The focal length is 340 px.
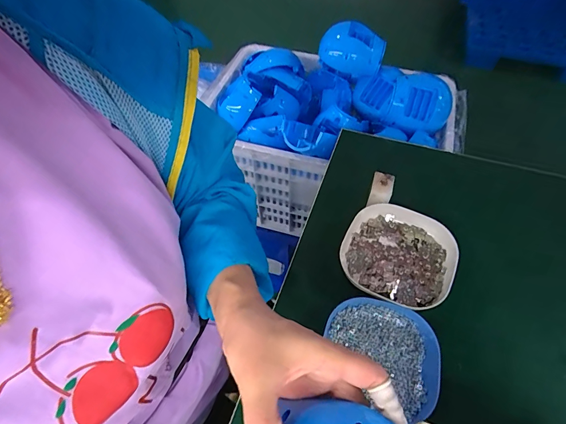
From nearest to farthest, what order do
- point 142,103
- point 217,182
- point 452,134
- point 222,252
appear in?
point 142,103 < point 222,252 < point 217,182 < point 452,134

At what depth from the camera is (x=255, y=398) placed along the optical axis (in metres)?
0.222

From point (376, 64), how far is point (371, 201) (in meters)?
0.393

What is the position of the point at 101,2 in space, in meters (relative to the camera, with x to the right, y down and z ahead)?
(-0.113, -0.131, 0.215)

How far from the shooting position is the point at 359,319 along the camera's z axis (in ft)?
1.392

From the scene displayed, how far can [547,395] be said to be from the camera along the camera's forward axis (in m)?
0.387

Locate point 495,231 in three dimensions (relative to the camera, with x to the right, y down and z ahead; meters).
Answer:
(0.384, 0.035, 0.616)

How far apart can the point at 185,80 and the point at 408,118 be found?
0.575m

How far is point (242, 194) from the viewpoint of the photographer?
0.404 metres

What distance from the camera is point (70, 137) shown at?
205 millimetres

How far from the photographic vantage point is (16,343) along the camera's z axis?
19.8 cm

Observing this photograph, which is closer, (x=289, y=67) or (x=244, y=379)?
(x=244, y=379)

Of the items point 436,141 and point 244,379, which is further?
point 436,141

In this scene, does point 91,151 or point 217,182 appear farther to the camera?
point 217,182

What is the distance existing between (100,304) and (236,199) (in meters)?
0.194

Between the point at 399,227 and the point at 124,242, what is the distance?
0.385 metres

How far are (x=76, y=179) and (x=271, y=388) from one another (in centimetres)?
17.9

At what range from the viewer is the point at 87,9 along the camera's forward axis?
0.208 meters

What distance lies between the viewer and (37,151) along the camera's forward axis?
19.0cm

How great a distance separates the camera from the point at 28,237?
19.5 centimetres

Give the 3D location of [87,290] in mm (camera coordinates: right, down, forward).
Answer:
(-127, 52, 224)

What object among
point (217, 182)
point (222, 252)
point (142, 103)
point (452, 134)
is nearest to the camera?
point (142, 103)

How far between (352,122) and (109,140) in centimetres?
60.0
